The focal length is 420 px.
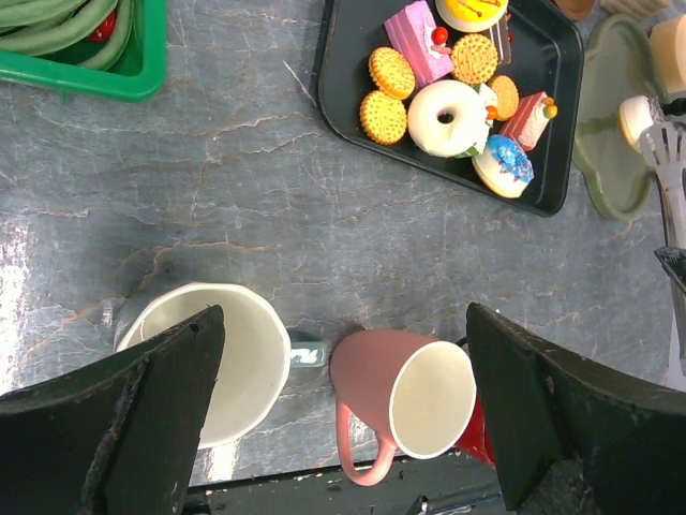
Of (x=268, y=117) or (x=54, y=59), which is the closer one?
(x=54, y=59)

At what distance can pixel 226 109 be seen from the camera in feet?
1.025

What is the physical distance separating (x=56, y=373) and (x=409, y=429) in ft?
0.790

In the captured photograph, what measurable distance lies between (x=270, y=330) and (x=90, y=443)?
5.94 inches

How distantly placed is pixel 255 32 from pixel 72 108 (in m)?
0.143

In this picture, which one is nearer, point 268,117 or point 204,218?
point 204,218

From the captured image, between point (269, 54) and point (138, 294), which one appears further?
point (269, 54)

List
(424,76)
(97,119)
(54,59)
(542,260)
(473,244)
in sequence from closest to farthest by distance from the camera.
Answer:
(54,59), (97,119), (424,76), (473,244), (542,260)

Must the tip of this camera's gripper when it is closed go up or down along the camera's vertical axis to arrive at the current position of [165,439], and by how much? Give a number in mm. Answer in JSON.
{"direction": "down", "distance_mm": 25}

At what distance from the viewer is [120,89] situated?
0.223 metres

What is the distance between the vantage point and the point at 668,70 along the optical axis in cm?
62.4

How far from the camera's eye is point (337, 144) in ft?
1.191

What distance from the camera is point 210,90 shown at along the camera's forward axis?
1.003 ft

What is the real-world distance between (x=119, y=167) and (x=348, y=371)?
0.220 metres

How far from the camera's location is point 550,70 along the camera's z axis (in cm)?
51.9

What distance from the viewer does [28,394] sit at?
0.074m

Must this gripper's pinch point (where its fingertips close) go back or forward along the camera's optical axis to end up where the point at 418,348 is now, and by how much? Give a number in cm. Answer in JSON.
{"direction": "forward", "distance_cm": 13.8}

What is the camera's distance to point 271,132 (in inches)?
13.05

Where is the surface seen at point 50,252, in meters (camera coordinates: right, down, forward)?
(-0.186, -0.004, 0.258)

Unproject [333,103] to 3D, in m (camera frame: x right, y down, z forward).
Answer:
(-0.013, -0.133, 0.359)

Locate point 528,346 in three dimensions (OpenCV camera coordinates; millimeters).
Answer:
(43, 21, 99)

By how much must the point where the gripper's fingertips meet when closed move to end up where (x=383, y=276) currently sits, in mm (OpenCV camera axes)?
(34, -3, 244)

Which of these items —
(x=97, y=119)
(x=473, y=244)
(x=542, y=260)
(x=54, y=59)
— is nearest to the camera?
(x=54, y=59)

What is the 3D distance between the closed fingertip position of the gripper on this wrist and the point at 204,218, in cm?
19.5

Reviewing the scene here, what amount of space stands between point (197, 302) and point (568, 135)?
1.530ft

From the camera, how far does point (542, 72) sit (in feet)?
1.676

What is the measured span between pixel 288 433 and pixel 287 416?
0.58 inches
